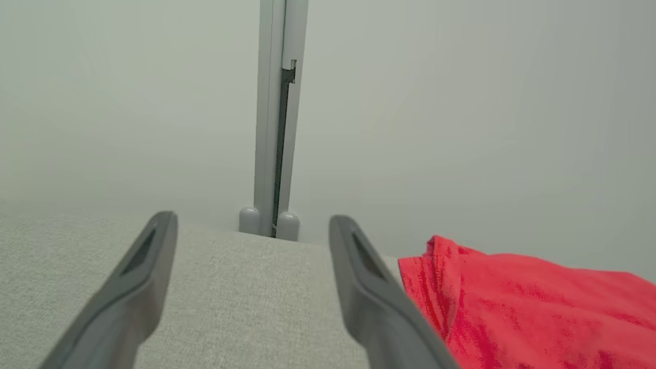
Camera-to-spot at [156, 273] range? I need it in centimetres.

Roughly 7.9 centimeters.

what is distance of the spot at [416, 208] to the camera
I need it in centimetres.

Depth: 67.7 centimeters.

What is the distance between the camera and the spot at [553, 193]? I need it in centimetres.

Maybe 64.7 centimeters.

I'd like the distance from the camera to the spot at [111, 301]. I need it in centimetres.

I'd say 6.8 centimeters.

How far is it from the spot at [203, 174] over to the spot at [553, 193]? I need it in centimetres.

About 56.6 centimeters apart.

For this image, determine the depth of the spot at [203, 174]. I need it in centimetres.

Depth: 68.0 centimeters.

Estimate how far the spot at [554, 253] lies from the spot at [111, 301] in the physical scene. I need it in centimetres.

They're about 74.5 centimeters apart.

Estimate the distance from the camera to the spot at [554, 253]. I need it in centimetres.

It's about 68.7 centimeters away.

